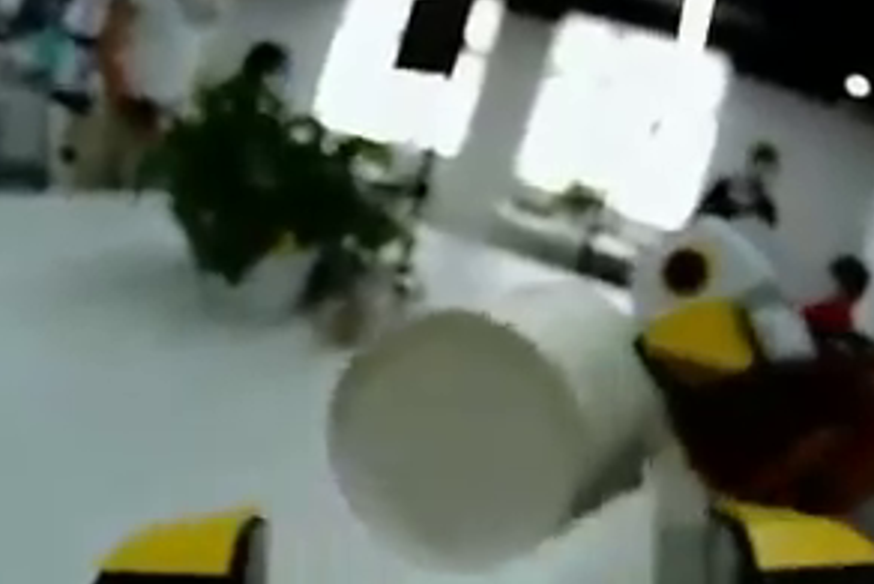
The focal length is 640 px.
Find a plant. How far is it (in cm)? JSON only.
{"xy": [261, 184], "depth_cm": 70.8}
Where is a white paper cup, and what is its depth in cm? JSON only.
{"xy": [486, 426], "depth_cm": 11.3}
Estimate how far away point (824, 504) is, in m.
0.259
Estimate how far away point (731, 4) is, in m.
4.440
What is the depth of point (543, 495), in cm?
11.0
